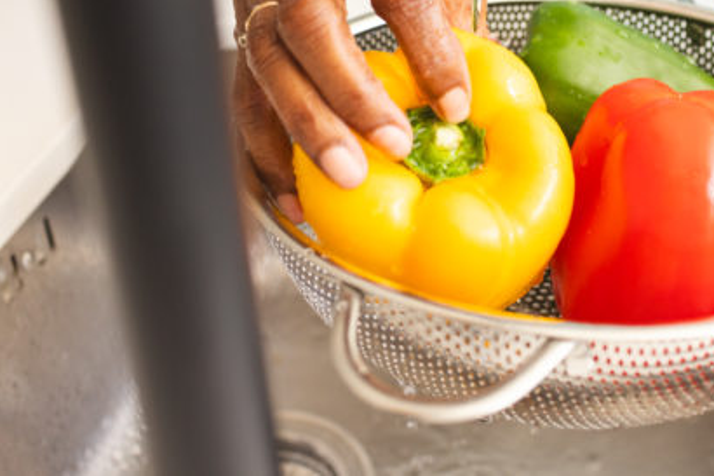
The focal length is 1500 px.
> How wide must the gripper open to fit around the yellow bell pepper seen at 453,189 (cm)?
about 8.6 centimeters
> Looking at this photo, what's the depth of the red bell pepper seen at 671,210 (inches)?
about 20.1 inches
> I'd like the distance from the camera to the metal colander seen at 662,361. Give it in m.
about 0.463 meters
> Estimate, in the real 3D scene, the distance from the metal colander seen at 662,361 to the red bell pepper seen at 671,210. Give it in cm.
about 6.5 centimeters
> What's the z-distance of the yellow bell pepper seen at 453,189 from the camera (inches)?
about 19.9 inches
